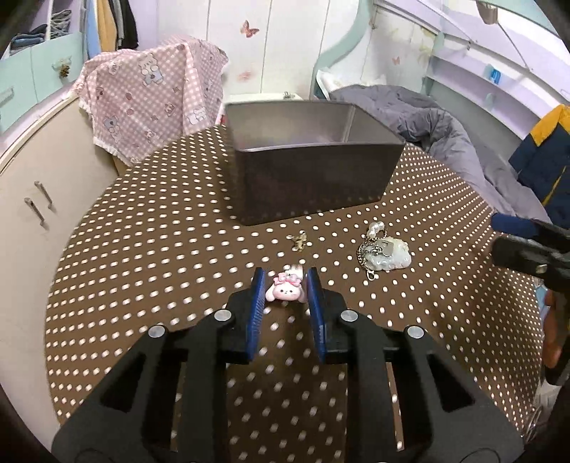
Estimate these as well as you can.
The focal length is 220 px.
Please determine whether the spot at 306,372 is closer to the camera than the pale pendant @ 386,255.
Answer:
yes
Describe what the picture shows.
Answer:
A black gripper holds its fingers around a small pink and white charm on a brown table surface with white dots, with other small trinkets and a dark open box nearby, and a bed with grey bedding in the background.
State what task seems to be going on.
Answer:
The gripper seems to be picking up a small pink and white charm from the table, perhaps to put it in the dark box.
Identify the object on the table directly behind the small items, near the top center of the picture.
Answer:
It is a dark, open-topped rectangular box.
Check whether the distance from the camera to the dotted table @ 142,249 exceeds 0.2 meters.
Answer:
no
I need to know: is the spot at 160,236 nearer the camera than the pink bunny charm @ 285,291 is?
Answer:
no
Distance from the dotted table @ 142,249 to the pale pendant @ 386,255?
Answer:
0.188 meters
